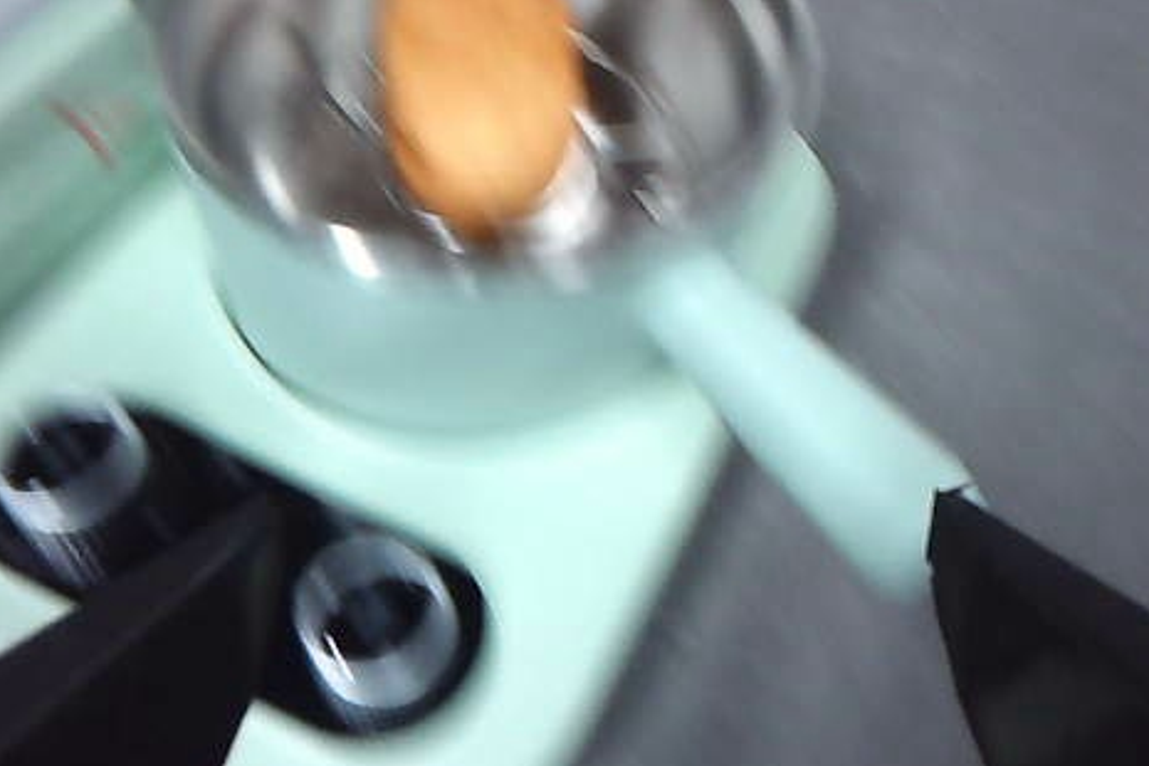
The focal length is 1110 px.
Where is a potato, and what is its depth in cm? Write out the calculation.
Location: (483, 72)
Opposite edges: (382, 82), (581, 66)
Span in the image = √((581 - 382)² + (82 - 66)²) = 200 px
Physical span ≈ 4.9 cm
Depth = focal length × physical span / span in the image = 1110 × 4.9 / 200 = 27.2 cm
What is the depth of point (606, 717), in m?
0.313
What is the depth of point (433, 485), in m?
0.289
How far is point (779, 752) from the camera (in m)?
0.313
